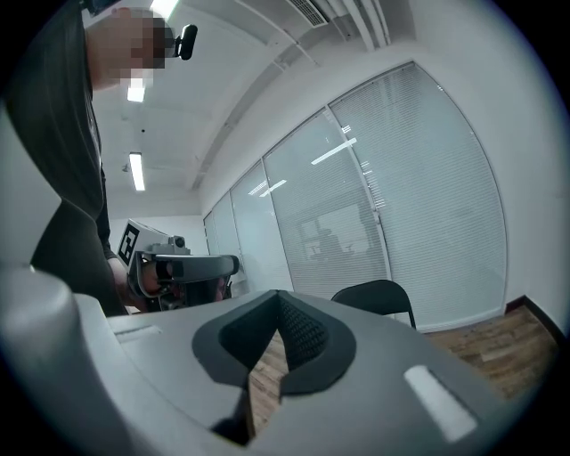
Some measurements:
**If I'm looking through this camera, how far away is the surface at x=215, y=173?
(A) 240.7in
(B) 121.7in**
B

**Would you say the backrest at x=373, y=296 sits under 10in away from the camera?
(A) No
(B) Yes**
A

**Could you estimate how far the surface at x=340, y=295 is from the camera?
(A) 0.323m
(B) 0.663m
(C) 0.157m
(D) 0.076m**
B

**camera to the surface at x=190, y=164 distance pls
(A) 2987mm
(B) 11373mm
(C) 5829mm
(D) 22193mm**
A

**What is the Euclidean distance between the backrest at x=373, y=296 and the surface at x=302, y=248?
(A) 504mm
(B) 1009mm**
B

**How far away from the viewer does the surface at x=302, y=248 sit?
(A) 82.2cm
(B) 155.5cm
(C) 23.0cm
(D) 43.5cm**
B

